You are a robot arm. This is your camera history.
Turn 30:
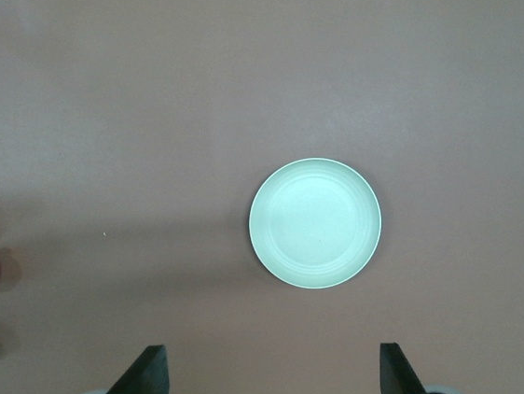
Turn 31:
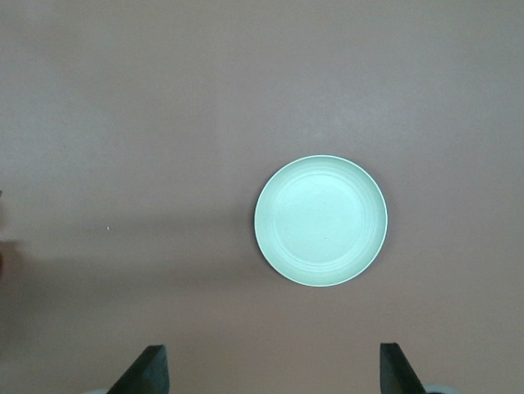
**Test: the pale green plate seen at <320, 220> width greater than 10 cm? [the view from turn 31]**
yep

